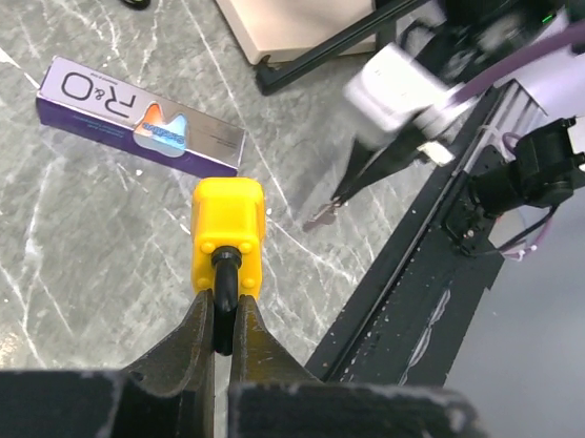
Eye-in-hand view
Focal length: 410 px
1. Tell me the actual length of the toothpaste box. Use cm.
18.5
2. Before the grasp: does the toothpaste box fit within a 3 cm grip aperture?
nope
